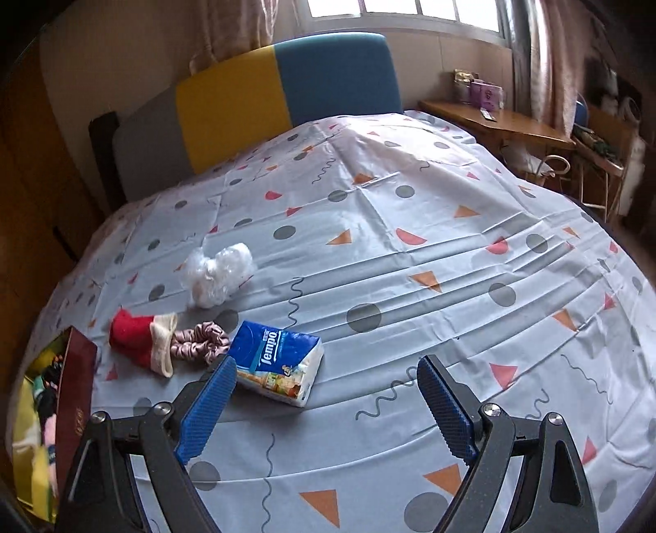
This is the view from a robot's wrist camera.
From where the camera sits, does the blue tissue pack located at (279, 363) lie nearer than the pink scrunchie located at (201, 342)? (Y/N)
Y
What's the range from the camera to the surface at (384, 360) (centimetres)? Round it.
19 centimeters
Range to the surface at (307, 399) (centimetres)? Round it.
17 centimeters
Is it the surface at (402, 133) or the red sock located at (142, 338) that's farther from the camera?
the surface at (402, 133)
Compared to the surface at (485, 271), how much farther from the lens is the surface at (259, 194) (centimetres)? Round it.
20 centimeters
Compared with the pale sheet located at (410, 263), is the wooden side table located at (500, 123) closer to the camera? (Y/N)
N
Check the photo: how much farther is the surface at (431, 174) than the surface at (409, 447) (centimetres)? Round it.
18 centimeters
